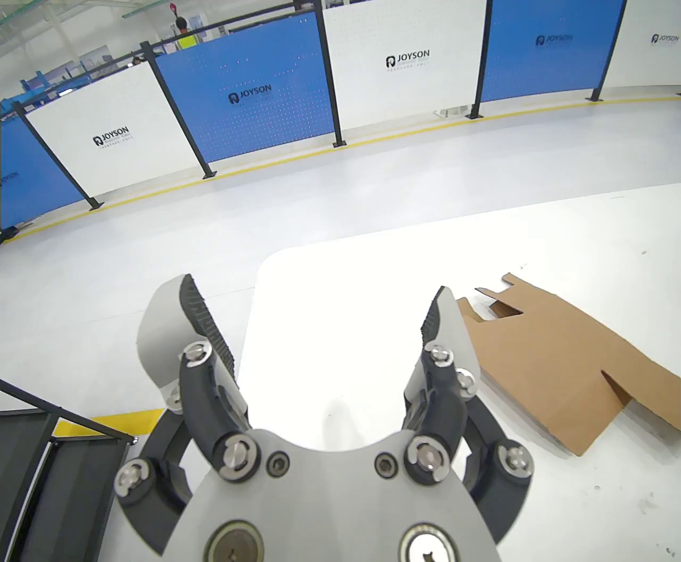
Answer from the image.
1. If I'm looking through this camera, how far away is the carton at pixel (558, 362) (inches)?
9.8
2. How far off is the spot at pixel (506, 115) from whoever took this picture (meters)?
2.410
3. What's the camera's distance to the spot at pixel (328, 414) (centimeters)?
25.7
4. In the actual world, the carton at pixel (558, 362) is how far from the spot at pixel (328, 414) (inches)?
9.6
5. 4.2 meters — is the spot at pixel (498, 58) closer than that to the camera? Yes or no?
yes
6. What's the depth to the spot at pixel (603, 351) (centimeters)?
24.8
